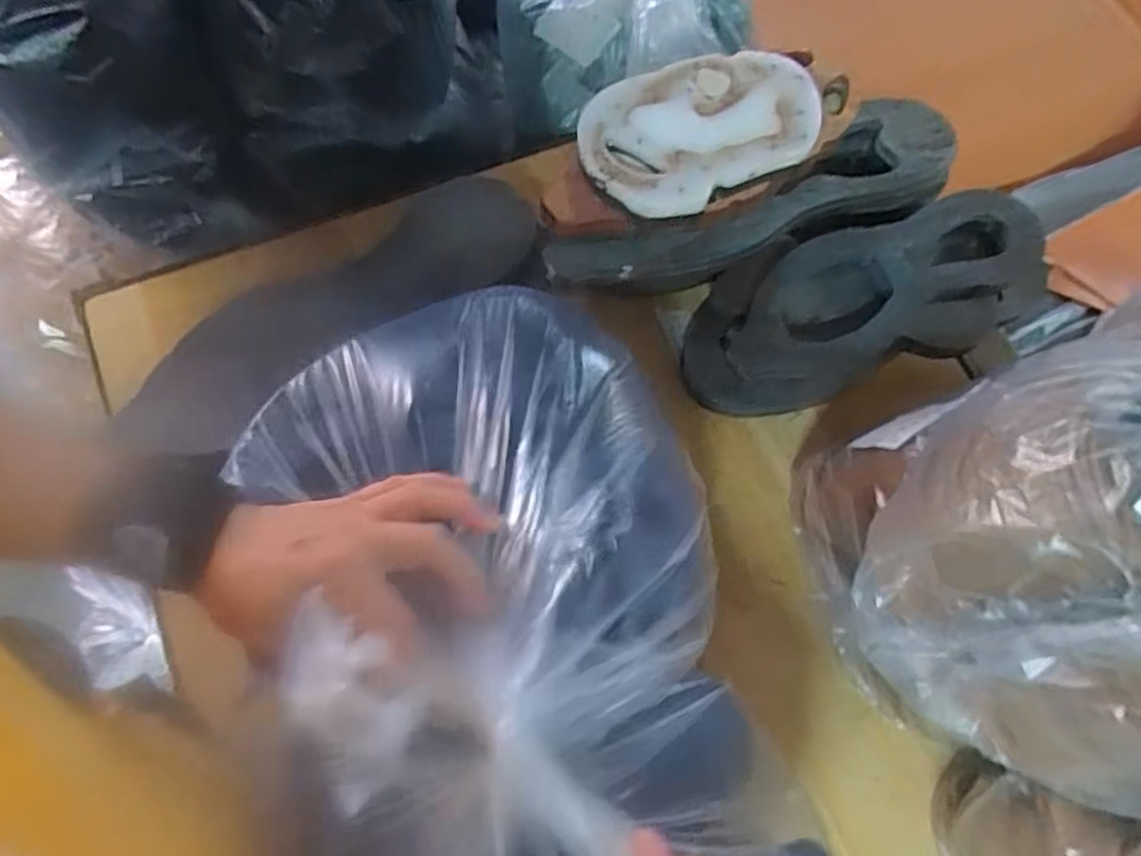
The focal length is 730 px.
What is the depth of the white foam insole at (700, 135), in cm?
46.2
